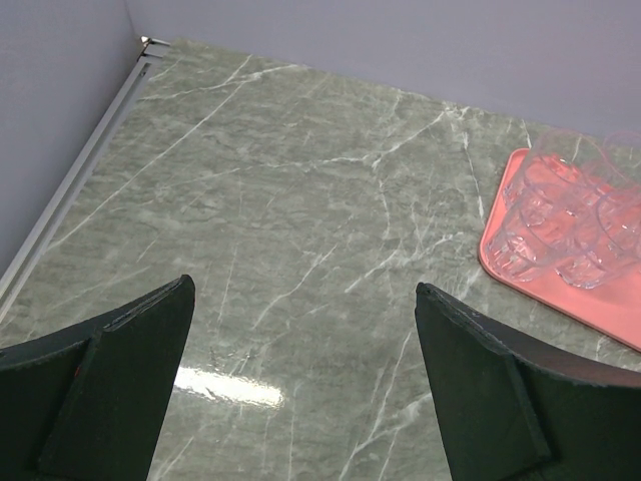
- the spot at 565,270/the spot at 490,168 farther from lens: spot at 490,168
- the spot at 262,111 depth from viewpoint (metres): 0.524
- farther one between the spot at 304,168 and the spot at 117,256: spot at 304,168
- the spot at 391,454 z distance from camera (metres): 0.347
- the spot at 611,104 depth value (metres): 0.547
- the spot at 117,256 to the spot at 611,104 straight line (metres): 0.670
